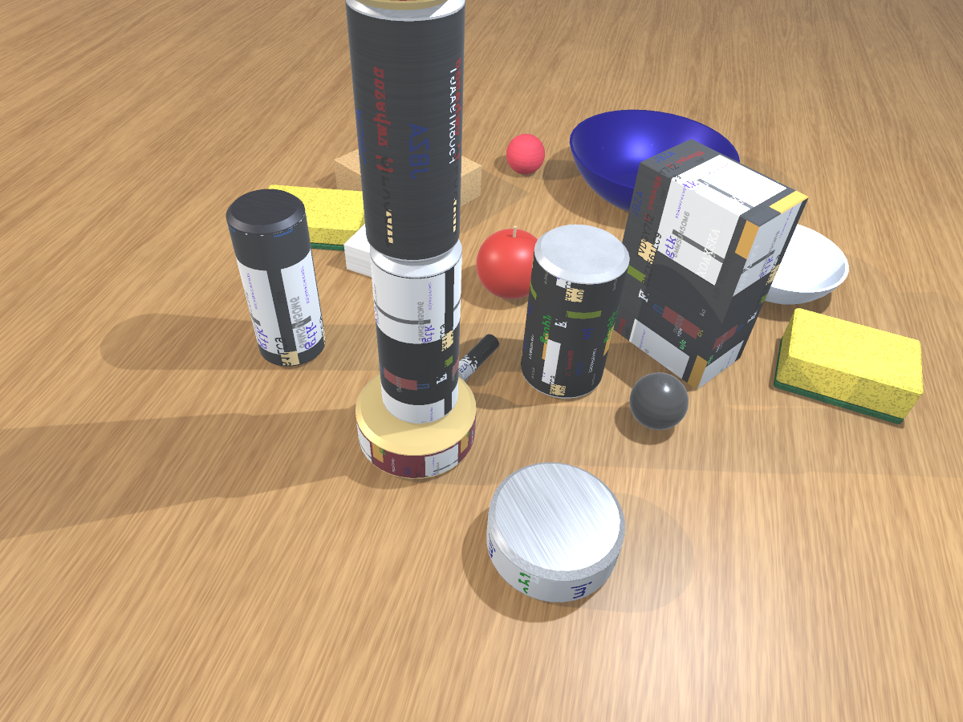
<question>How far is the sponge at (x=850, y=366) from where the picture was taken? (Unit: m) Format: JSON</question>
<answer>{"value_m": 0.535}</answer>
<question>Work out how far the spot at (x=314, y=240) is from the camera's viewpoint. (Unit: m) Format: JSON</question>
<answer>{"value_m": 0.665}</answer>
<question>Give me the range from the camera to the can at (x=418, y=334). (Unit: m) Format: JSON</question>
<answer>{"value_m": 0.418}</answer>
